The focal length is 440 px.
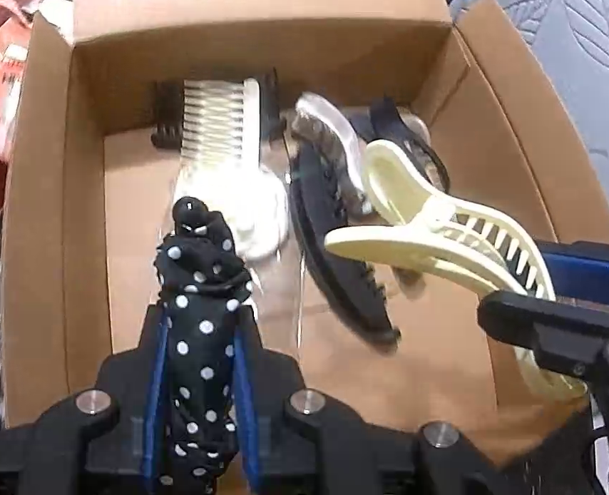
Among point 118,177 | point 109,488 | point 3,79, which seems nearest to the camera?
point 109,488

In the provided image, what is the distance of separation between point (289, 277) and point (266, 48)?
0.448 ft

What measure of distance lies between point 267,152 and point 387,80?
10.1 centimetres

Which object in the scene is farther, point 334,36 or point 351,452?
point 334,36

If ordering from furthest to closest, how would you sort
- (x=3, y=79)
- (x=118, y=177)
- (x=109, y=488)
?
(x=118, y=177)
(x=3, y=79)
(x=109, y=488)

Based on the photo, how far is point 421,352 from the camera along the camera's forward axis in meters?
0.266

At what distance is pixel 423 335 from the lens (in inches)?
10.62

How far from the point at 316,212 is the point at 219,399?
0.518 feet

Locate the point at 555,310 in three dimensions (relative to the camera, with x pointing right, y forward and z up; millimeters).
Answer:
(80, 122, -21)

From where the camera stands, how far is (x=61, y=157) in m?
0.183

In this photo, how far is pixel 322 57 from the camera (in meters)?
0.255

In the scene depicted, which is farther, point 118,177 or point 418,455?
point 118,177

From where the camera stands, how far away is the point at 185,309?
0.113 m

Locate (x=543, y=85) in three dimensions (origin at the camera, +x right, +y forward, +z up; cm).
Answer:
(13.1, 19.5, 7.8)

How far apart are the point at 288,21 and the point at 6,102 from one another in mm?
171

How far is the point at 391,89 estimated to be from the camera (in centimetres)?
29.9

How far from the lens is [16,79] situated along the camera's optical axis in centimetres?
19.7

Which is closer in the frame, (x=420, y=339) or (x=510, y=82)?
(x=510, y=82)

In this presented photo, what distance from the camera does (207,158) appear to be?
0.256m

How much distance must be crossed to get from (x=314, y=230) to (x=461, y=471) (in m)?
0.191

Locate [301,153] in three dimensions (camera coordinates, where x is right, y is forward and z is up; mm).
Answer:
(-1, 263, 57)

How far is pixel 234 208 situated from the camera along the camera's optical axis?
9.81 inches

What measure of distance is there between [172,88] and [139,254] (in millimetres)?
105
